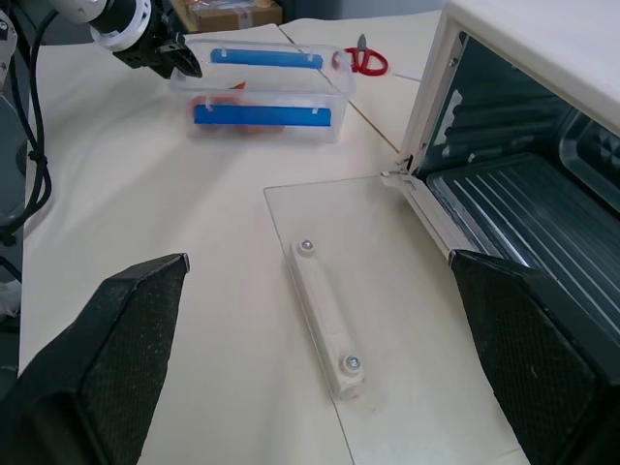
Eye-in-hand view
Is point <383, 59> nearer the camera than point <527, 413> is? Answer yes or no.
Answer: no
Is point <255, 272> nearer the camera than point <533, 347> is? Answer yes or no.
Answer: no
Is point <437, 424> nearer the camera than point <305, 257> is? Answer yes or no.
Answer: yes
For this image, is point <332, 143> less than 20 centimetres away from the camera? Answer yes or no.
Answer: no
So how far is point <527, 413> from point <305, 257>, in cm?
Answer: 25.1 centimetres
